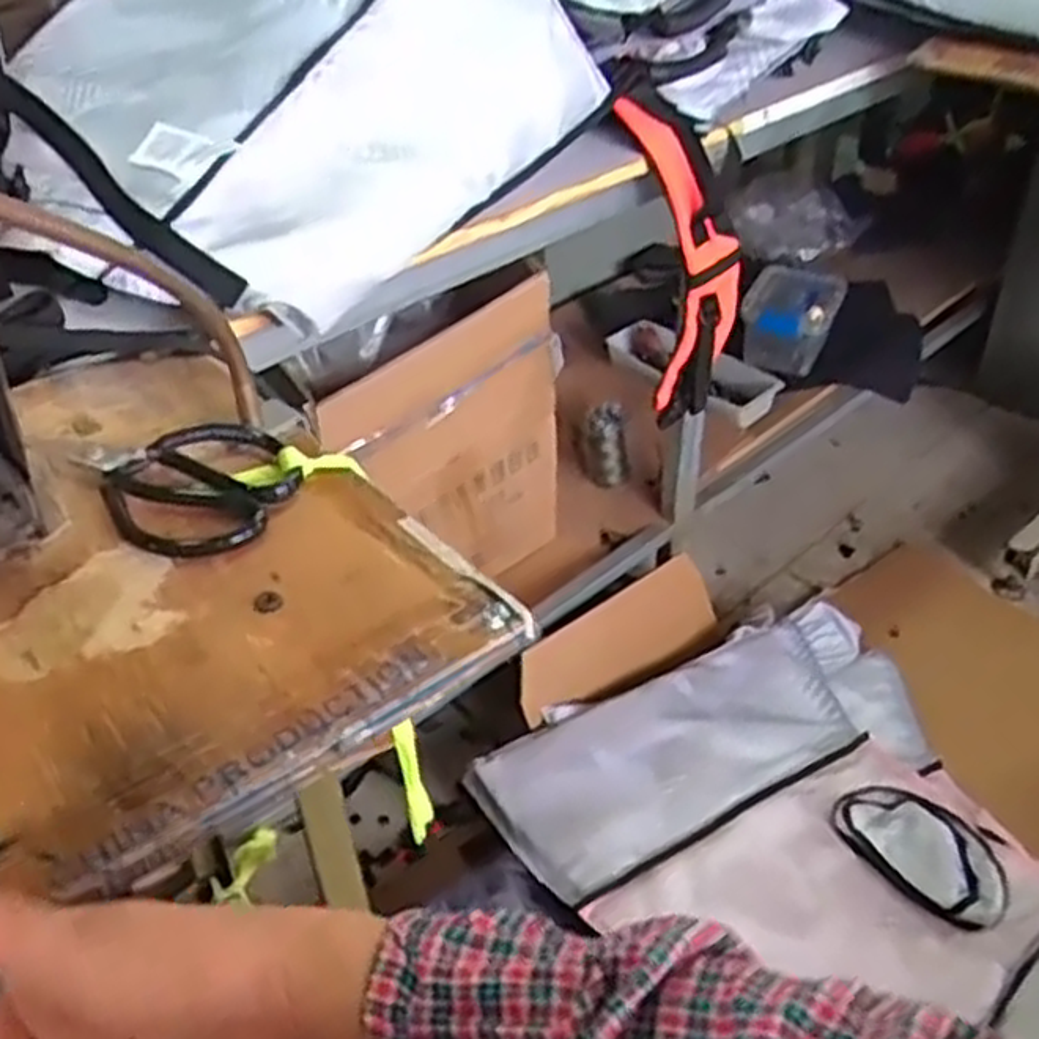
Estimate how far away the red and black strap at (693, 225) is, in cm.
115.3
